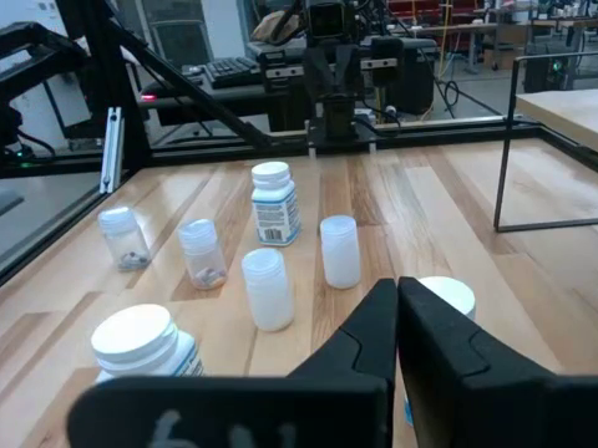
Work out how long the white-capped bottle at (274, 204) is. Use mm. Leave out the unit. 91
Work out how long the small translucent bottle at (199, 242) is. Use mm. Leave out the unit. 66
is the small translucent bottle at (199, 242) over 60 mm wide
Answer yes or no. No.
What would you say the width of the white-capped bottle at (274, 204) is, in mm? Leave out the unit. 45
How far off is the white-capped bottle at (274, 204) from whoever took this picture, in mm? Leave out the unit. 422
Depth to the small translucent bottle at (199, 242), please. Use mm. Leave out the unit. 358
